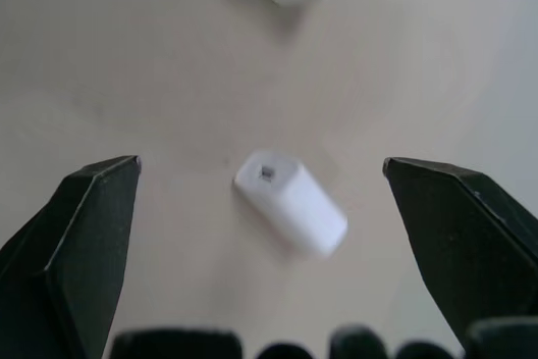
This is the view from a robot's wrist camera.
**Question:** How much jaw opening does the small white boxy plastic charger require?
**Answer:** The small white boxy plastic charger: about 0.032 m.

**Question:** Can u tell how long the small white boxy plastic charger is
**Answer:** Estimated 0.065 m.

